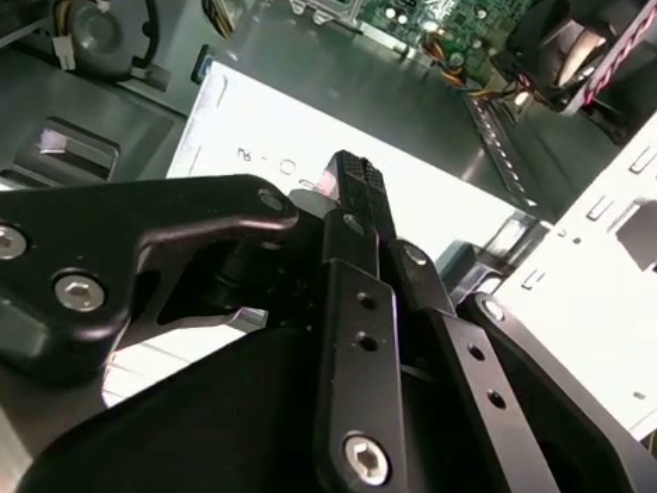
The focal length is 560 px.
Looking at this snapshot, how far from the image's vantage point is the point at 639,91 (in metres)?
0.19

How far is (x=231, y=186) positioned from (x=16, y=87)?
25.4cm

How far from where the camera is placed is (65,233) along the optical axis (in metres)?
0.08

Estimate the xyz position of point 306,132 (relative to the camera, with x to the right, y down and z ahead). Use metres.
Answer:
(-0.008, -0.042, 0.204)

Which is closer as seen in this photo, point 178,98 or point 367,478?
point 367,478

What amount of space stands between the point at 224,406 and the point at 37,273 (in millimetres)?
29

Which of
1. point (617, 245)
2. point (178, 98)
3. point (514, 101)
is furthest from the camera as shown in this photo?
point (617, 245)

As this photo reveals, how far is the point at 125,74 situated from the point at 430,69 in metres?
0.19

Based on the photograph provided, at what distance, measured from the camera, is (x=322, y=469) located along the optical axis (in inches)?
2.42

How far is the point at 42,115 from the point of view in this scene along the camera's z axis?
0.29 metres

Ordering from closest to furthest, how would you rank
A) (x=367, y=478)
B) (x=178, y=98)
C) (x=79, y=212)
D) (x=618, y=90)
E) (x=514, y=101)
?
(x=367, y=478), (x=79, y=212), (x=618, y=90), (x=514, y=101), (x=178, y=98)

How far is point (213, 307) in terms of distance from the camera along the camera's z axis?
4.14 inches

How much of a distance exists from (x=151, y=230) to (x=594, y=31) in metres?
0.20

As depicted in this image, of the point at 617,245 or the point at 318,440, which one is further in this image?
the point at 617,245

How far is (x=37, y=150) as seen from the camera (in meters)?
0.21

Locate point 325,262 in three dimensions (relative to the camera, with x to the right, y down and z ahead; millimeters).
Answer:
(-1, 3, 104)

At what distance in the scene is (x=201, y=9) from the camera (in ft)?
1.05

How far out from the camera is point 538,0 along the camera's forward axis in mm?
256

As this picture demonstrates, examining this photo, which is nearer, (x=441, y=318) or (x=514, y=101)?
(x=441, y=318)

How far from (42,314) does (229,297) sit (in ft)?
0.15

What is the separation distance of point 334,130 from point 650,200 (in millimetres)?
291

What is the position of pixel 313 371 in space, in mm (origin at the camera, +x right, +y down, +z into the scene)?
(-2, 18, 81)

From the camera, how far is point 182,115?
35.7cm
